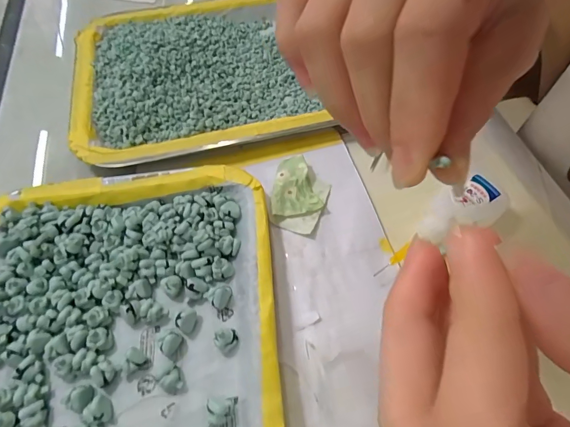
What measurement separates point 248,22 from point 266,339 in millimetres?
309

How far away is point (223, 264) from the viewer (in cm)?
22.6

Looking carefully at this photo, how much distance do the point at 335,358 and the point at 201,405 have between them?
71mm

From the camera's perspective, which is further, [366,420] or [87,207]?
[87,207]

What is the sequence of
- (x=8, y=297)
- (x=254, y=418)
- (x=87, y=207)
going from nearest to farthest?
(x=254, y=418), (x=8, y=297), (x=87, y=207)

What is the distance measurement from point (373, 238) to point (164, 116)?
17.6 centimetres

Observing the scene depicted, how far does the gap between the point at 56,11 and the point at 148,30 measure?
0.597 feet

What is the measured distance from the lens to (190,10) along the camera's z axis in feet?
1.17

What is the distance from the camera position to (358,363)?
20.2cm

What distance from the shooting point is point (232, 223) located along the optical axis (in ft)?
0.79

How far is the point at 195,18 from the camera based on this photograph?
0.35m

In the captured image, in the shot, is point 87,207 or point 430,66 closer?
point 430,66

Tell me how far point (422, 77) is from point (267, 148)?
0.20 m

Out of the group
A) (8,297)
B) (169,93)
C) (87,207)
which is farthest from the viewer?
(169,93)

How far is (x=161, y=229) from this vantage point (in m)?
0.23

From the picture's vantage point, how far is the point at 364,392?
0.642 ft

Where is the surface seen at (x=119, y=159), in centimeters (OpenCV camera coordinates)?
(-11.4, -3.8, 26.5)

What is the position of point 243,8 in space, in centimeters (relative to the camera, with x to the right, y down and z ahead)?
(-4.1, -20.4, 37.0)

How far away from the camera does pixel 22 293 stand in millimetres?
227

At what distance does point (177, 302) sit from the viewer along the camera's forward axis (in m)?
0.23

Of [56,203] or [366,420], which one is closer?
[366,420]

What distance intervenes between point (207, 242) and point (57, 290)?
88mm

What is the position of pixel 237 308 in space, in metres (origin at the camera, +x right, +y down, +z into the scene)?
(-0.026, 0.053, 0.218)
